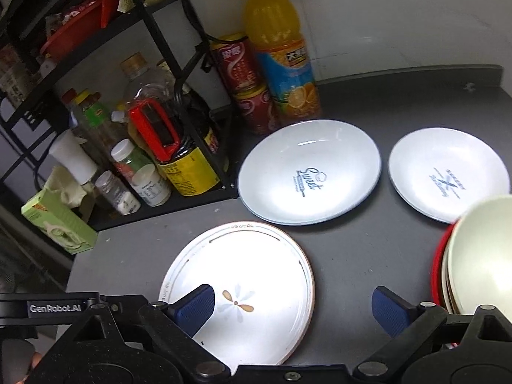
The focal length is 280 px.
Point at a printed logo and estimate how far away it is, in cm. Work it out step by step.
Location: (310, 179)
Opposite edges: (295, 186), (323, 172)
Size in pixels = √((323 - 295)² + (186 - 172)²) = 31 px
Real size ≈ 4.5 cm
Depth = focal length × real size / size in pixels = 280 × 4.5 / 31 = 40.6 cm
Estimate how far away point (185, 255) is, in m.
0.34
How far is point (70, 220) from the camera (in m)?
0.41
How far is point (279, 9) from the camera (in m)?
0.29
